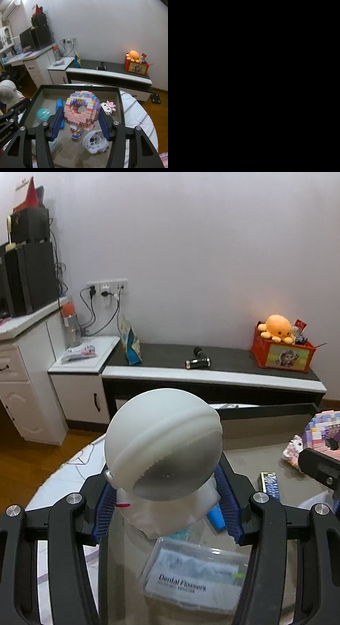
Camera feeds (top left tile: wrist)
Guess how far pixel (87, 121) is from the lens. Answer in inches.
about 3.5 in
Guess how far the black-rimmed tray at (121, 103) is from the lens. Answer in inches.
about 7.6 in
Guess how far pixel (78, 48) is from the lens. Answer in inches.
about 45.8 in
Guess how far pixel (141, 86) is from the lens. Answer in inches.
about 32.2 in
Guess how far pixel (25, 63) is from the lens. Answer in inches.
about 35.8 in
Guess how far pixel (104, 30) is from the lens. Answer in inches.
about 34.4 in
